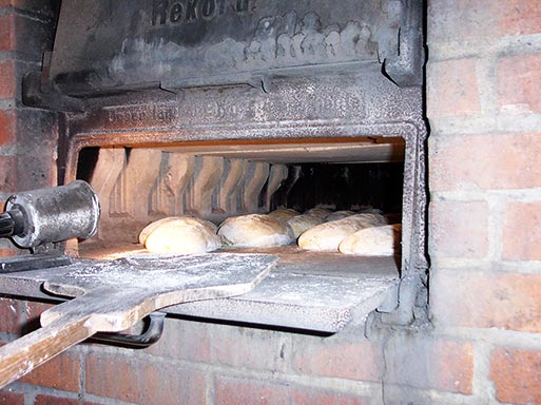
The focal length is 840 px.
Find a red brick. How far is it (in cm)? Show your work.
Position in the image: (147, 383)
Endpoints: (87, 369), (205, 396)
Size in pixels = sqrt((205 - 87)**2 + (396 - 369)**2) = 121 px
True size ~ 21.8 cm
Distance = focal length * true size / size in pixels = 840 * 21.8 / 121 = 151.3 cm
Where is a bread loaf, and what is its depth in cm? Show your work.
Position in the image: (334, 232)
Endpoints: (298, 245), (377, 218)
Size in pixels = sqrt((377 - 298)**2 + (245 - 218)**2) = 83 px
True size ~ 17.0 cm
Distance = focal length * true size / size in pixels = 840 * 17.0 / 83 = 172.0 cm
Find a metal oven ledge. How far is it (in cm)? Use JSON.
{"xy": [267, 305], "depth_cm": 113.2}
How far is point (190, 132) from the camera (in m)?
1.462
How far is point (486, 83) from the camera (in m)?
1.224
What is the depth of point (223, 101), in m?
1.434
